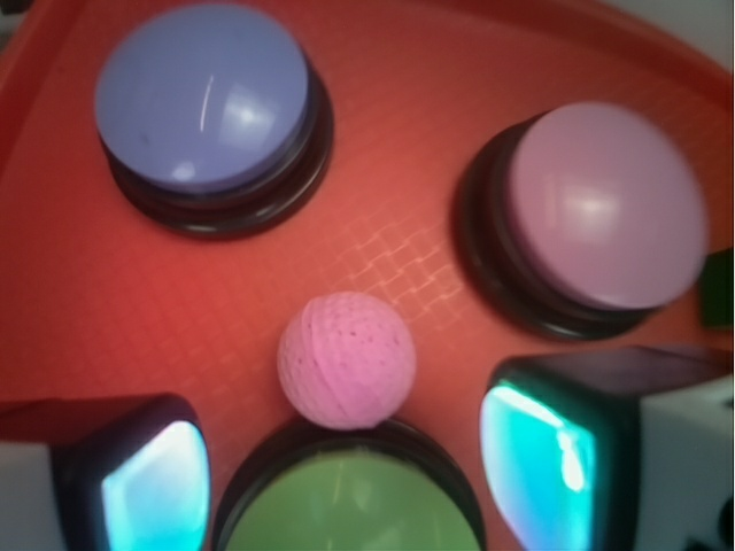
Question: Are the camera and the pink ball at [346, 359] more than 0.2 m apart? Write 1 for yes and 0 for no.
Answer: 0

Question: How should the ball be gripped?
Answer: Close the jaws gently around its middle so it doesn't get crushed or roll away.

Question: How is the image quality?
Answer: The picture is somewhat soft and hazy, with bright glare on the shiny surfaces.

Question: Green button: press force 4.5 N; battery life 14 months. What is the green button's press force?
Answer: 4.5 N

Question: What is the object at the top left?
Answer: Button

